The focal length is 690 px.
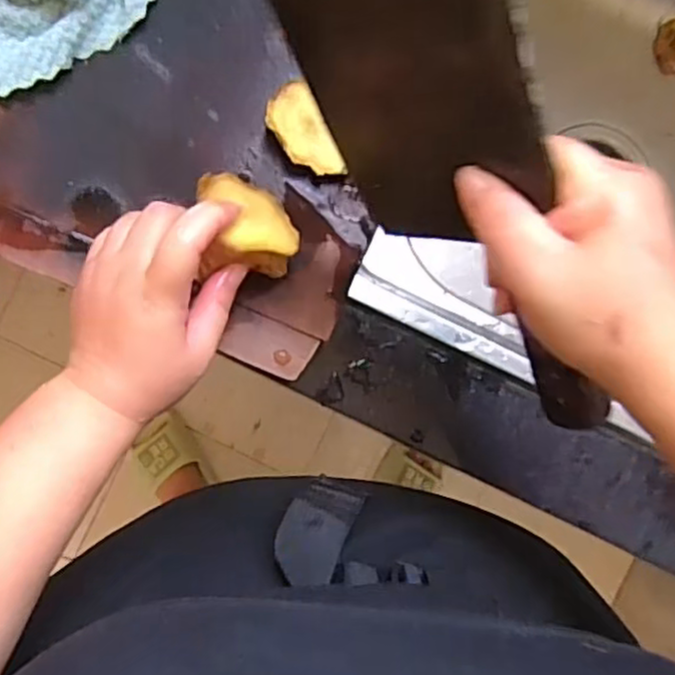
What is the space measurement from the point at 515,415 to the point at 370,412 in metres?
0.091

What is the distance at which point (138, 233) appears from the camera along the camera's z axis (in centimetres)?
34.4

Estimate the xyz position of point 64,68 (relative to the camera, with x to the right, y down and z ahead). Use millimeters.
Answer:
(-156, -151, 388)

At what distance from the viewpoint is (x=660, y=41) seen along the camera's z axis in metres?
0.677

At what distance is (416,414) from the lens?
0.444 meters

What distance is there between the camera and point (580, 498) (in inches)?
18.00

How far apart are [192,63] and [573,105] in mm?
407

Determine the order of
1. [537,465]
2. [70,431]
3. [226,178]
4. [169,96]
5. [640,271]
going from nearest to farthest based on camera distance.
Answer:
[640,271]
[70,431]
[226,178]
[169,96]
[537,465]

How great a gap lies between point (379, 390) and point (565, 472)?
0.128 m

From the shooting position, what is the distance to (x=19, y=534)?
30.3 cm

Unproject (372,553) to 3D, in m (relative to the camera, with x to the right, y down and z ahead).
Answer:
(0.016, 0.106, 0.336)

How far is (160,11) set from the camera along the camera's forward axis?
0.403 meters

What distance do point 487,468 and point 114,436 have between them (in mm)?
234

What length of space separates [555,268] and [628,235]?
0.026m

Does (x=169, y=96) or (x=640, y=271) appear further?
(x=169, y=96)

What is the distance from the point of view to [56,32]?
38.2cm

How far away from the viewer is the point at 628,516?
0.466 m

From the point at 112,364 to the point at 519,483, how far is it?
264 millimetres

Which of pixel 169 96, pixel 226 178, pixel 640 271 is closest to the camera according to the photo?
pixel 640 271

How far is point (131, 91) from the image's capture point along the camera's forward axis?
1.313ft

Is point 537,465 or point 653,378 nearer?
point 653,378

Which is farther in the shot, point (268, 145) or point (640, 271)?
point (268, 145)

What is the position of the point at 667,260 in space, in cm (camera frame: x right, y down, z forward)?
(12.0, -2.7, 27.7)
